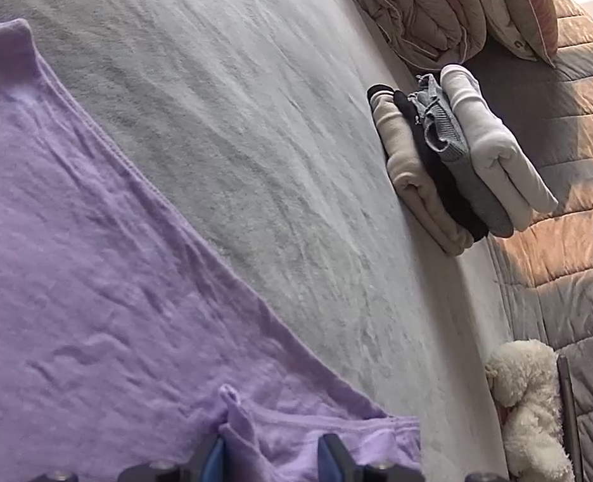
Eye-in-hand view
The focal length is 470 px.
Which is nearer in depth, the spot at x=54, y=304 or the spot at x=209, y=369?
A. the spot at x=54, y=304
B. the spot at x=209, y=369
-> A
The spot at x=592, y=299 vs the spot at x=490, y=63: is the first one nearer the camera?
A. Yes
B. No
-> A
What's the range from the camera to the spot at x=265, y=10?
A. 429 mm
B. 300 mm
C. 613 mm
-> A
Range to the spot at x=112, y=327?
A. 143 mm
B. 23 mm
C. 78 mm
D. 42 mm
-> A
